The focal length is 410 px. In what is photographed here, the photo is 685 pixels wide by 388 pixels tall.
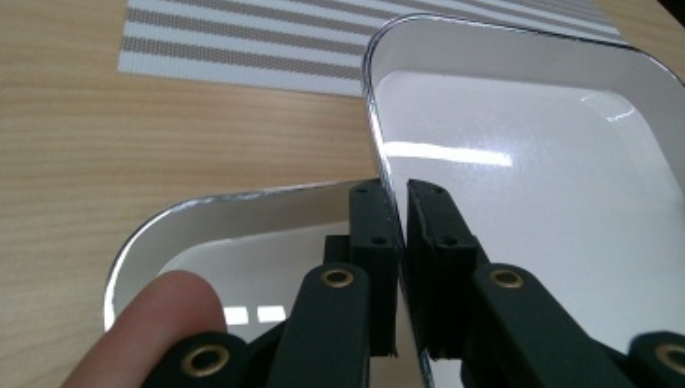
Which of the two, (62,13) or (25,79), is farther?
(62,13)

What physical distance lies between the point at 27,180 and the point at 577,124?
221 mm

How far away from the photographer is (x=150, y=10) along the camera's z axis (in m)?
0.21

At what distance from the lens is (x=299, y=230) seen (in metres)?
0.16

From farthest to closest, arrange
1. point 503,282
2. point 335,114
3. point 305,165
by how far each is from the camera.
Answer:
point 335,114, point 305,165, point 503,282

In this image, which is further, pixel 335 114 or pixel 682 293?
pixel 335 114

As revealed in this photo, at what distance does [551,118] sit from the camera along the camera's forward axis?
0.578 ft

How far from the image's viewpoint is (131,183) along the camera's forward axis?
15.6 centimetres

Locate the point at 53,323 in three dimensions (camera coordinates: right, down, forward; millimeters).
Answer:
(-87, 39, 124)

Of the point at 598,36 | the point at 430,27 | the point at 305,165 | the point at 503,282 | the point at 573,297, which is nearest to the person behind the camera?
the point at 503,282

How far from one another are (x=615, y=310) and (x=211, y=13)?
23.7 cm

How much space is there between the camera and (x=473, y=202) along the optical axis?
14.2 centimetres

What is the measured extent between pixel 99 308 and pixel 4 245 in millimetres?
37

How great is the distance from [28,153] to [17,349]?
0.233 feet

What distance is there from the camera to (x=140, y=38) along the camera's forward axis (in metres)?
0.20

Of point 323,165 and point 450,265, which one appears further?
point 323,165

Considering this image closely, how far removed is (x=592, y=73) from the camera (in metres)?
0.18

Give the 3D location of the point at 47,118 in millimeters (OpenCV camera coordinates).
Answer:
(-115, -30, 161)

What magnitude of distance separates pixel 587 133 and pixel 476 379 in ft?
0.49

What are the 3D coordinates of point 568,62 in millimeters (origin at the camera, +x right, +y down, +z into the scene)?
(103, -60, 178)

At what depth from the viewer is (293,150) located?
0.621ft

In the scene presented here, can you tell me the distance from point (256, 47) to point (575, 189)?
174mm

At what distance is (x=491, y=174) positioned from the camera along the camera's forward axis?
15.5 centimetres
